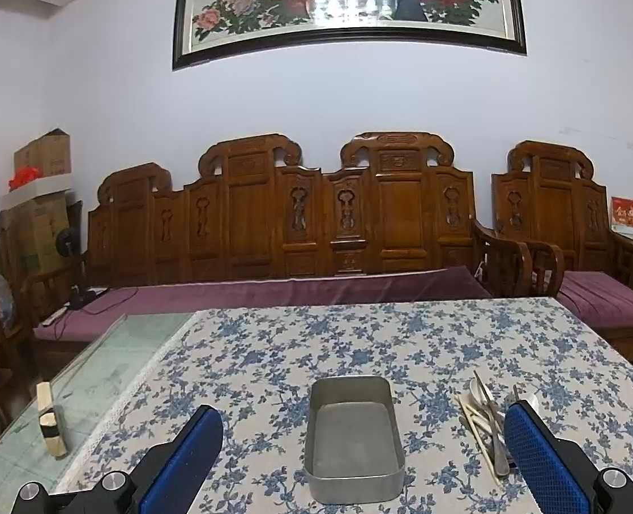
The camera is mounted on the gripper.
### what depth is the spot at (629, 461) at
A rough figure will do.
0.28 meters

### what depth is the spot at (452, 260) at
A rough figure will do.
1.51 meters

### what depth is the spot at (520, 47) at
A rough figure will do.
1.32 meters

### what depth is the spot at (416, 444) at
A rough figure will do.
0.43 meters

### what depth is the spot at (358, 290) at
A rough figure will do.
1.34 meters

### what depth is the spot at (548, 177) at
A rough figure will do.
1.42 meters

